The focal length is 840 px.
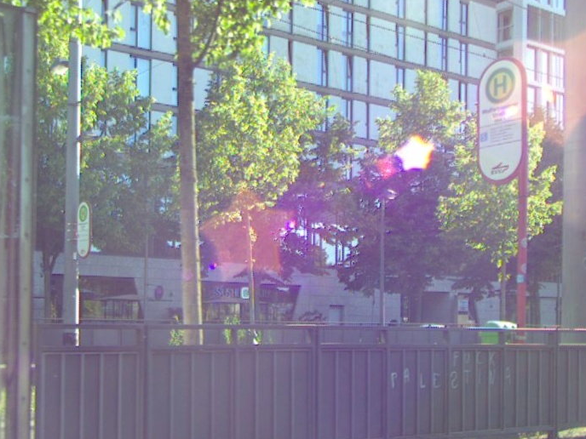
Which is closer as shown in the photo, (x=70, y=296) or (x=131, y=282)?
(x=70, y=296)

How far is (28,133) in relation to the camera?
15.5ft

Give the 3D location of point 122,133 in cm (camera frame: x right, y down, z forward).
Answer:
(-640, -309, 3104)

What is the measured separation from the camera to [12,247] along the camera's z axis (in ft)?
15.1

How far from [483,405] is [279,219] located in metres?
28.2

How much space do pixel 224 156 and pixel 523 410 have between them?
47.7 feet

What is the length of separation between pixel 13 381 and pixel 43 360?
25 centimetres

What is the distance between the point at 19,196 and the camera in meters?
4.66

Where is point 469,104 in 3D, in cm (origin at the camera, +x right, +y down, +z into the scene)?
(169, -108, 908)

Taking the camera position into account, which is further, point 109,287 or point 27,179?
point 109,287

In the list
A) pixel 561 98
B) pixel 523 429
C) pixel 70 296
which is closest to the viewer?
pixel 523 429

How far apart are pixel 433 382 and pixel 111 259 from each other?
41.0 m

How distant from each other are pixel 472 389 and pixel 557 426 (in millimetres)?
1225

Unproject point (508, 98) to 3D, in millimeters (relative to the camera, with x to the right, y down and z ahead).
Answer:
(1988, -1092, 8799)

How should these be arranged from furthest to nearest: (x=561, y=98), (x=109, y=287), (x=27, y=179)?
(x=109, y=287) → (x=561, y=98) → (x=27, y=179)

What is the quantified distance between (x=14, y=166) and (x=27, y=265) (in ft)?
1.79

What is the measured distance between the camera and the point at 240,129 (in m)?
20.4

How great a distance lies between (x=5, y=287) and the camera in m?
4.65

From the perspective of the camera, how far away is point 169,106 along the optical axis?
6.01 m

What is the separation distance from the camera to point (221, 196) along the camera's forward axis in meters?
20.4

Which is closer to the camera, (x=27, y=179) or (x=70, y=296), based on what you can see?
(x=27, y=179)

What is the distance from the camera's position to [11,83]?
4.71 meters

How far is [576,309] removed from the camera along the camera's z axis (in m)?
9.24
